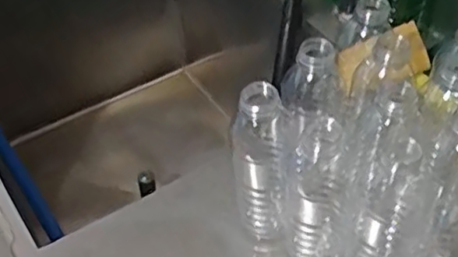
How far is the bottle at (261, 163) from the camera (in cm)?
53.0
